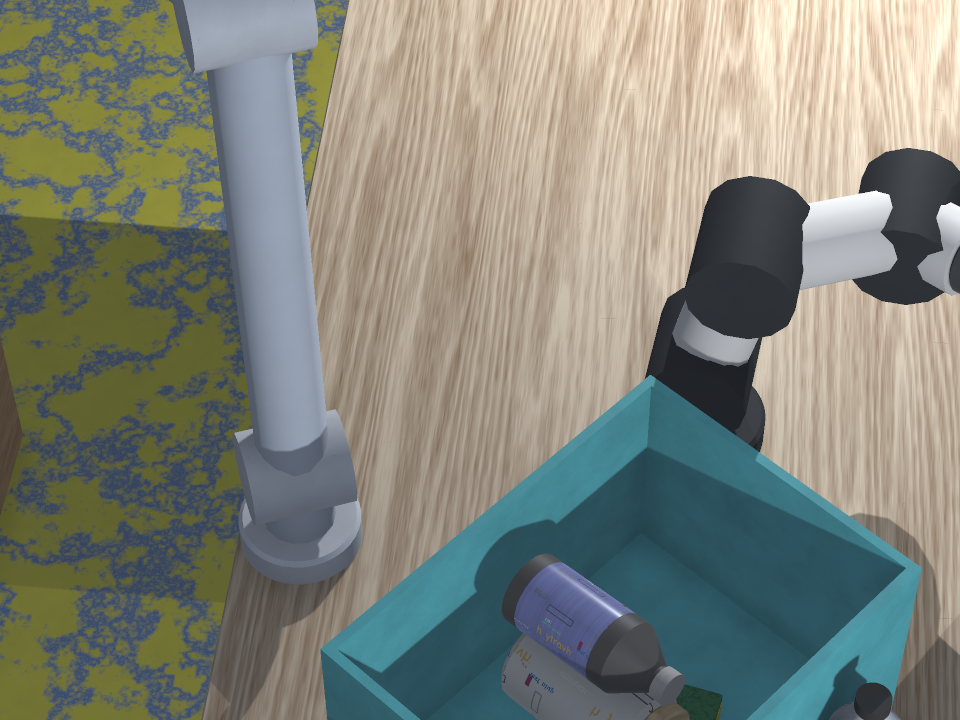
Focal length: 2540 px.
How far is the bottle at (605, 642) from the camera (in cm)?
214.8
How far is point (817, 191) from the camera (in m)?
2.683
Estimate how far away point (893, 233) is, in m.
2.292
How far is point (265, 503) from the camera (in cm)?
227.4
